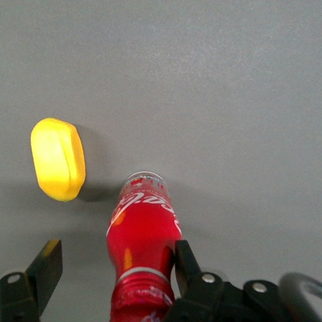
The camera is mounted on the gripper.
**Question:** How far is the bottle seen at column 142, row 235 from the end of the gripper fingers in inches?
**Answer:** 1.0 inches, roughly.

